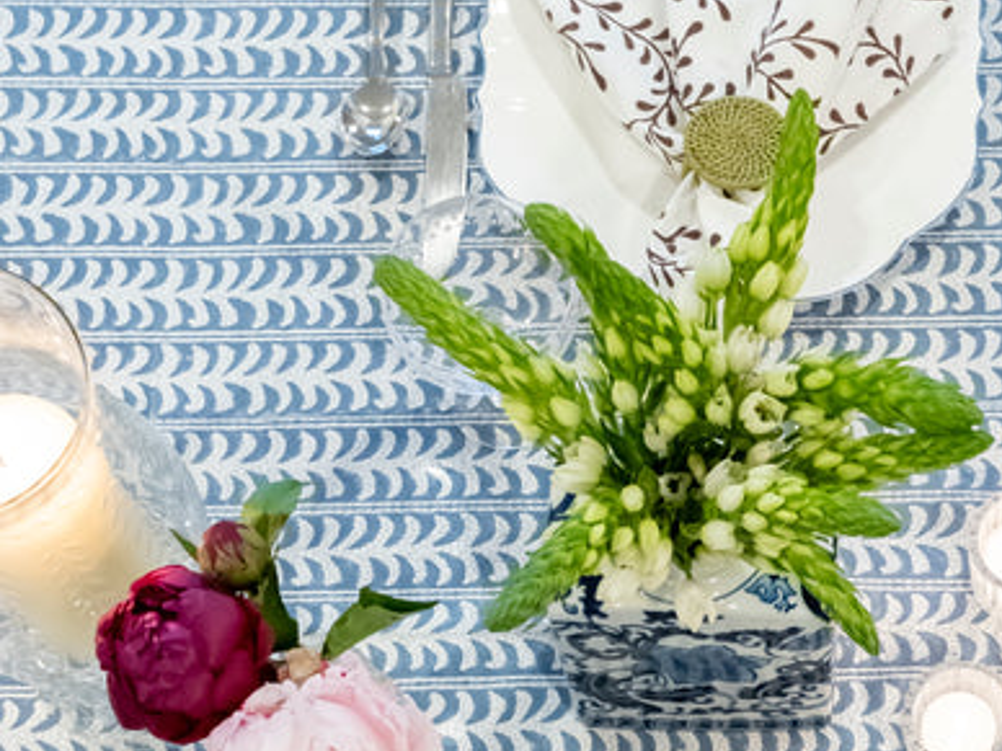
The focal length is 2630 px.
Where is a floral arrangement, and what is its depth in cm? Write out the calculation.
Location: (703, 419)
Edges: (383, 290), (982, 450)
Span in the image = √((982 - 383)² + (450 - 290)²) = 620 px
Real span ≈ 25.7 cm
Depth = focal length × real span / span in the image = 2630 × 25.7 / 620 = 109.0 cm
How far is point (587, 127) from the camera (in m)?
1.419
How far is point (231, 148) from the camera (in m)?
1.464
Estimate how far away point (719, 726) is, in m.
1.387
